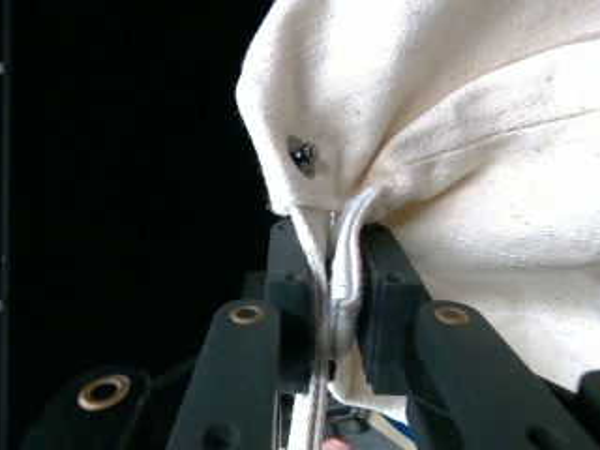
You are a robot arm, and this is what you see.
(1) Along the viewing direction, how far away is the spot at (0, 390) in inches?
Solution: ~36.5 inches
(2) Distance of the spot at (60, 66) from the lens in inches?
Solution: ~36.4 inches
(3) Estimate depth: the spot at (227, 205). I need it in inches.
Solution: ~46.4 inches
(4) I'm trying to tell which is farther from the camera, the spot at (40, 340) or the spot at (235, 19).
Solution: The spot at (235, 19)
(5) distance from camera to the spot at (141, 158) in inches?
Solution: ~41.0 inches
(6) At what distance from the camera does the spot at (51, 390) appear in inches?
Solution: ~39.2 inches
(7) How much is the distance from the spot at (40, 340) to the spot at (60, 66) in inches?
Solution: ~25.6 inches
